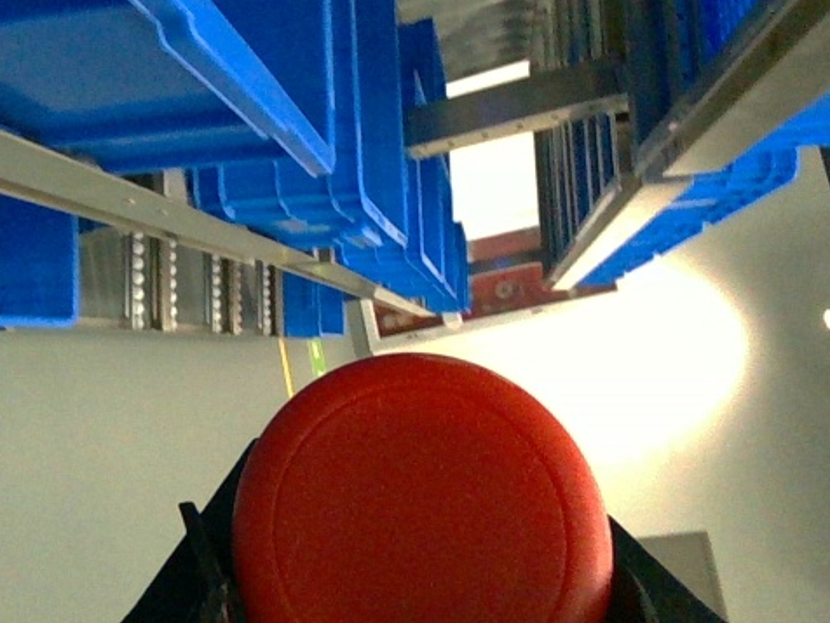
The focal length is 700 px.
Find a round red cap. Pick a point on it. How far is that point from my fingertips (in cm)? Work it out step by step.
Where the fingertips would meet: pixel (372, 456), depth ~ 10.2 cm
Round red cap: pixel (426, 536), depth ~ 7.1 cm
Forward = object depth - fingertip depth = 7.1 - 10.2 = -3.1 cm
Right of the fingertips ~ 0.3 cm
Down from the fingertips ~ 0.2 cm
Distance = sqrt(forward**2 + right**2 + down**2) = sqrt((-3.1)**2 + 0.3**2 + 0.2**2) = 3.1 cm
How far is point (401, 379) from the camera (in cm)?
7.5
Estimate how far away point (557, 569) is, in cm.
7.0
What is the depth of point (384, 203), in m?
0.898
